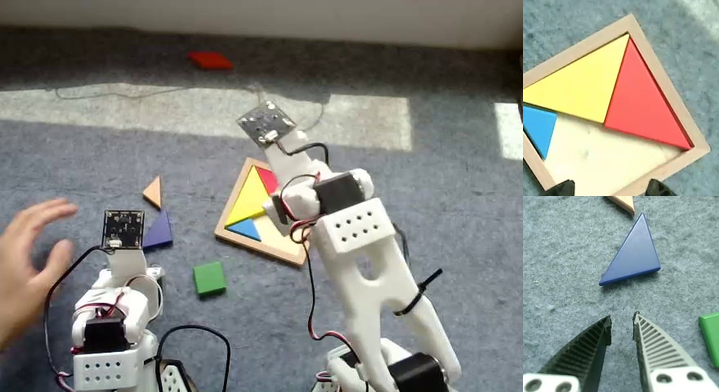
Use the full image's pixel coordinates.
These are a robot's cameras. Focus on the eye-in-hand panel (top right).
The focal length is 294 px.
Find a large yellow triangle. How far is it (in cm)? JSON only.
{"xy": [575, 84], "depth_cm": 20.9}
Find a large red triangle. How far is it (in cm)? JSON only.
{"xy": [644, 103], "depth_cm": 21.5}
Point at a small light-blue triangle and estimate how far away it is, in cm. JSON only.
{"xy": [535, 124], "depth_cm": 20.8}
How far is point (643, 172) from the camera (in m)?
0.22
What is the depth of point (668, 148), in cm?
22.4
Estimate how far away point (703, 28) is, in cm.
22.5
